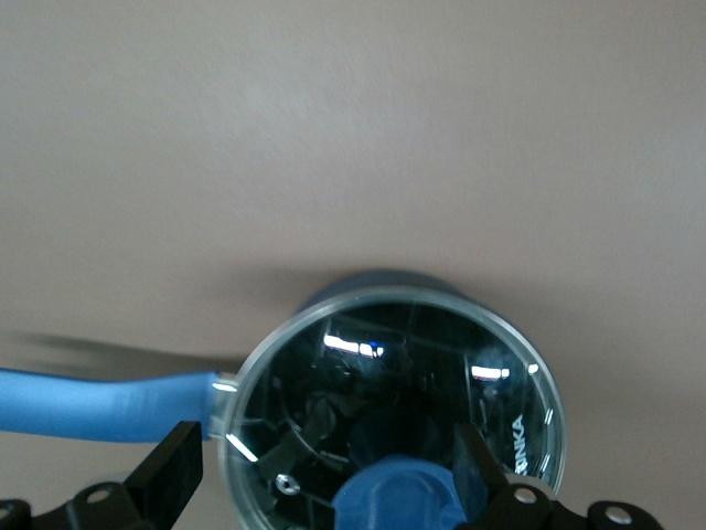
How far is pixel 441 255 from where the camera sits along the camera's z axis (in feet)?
0.94

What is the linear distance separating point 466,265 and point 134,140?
230mm

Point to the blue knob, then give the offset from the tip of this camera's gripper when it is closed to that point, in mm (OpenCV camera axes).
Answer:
(397, 500), offset (26, 28, 1)

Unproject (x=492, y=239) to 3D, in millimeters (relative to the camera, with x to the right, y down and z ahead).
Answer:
(90, -20, 284)

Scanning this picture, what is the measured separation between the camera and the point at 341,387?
21.0 cm

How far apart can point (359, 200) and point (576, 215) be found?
14.4 cm

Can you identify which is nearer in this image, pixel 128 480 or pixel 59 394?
pixel 128 480

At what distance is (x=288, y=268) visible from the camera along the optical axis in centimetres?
28.7

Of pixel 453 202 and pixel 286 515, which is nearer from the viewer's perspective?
pixel 286 515

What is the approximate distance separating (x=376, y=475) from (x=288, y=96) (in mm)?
220

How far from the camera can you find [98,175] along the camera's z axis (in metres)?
0.28

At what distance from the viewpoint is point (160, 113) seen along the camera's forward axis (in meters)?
0.27

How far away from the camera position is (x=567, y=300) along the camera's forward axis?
0.29 metres

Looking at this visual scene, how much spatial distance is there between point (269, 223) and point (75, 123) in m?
0.14

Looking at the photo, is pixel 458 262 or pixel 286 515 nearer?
pixel 286 515

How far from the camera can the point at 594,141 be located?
10.75 inches

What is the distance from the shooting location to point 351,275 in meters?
0.29

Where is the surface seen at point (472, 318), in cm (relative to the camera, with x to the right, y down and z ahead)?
(5.6, 2.3, 20.5)
